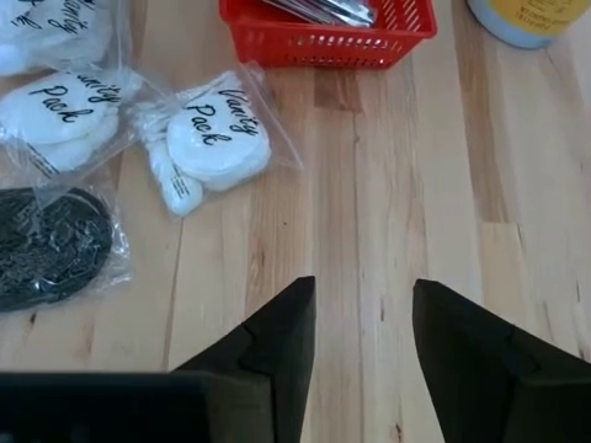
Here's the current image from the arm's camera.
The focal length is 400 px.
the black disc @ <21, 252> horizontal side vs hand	left
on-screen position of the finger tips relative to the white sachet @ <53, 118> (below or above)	below
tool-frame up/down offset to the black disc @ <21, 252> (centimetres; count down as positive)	+4.0
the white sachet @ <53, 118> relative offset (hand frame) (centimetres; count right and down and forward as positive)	-17.2, -3.2, +14.5
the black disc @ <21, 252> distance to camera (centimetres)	22.9
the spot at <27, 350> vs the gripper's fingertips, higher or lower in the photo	lower
